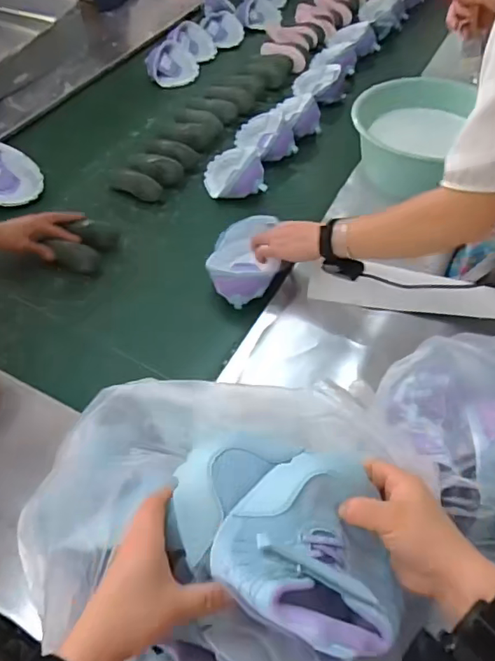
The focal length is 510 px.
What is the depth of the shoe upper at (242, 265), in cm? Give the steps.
Edge pixels: (241, 220), (240, 309)
Real size ≈ 16.4 cm
Apparent size = √((241 − 240)² + (309 − 220)²) = 89 px
Depth = focal length × real size ÷ apparent size = 510 × 16.4 ÷ 89 = 94.0 cm
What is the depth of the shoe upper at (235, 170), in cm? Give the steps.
Edge pixels: (204, 173), (264, 173)
Real size ≈ 12.9 cm
Apparent size = 264 − 204 = 60 px
Depth = focal length × real size ÷ apparent size = 510 × 12.9 ÷ 60 = 109.7 cm
